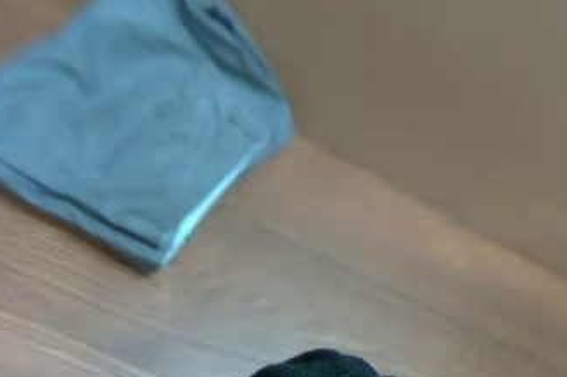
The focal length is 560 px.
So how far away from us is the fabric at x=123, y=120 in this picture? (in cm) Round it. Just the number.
58
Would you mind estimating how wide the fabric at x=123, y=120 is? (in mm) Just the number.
289
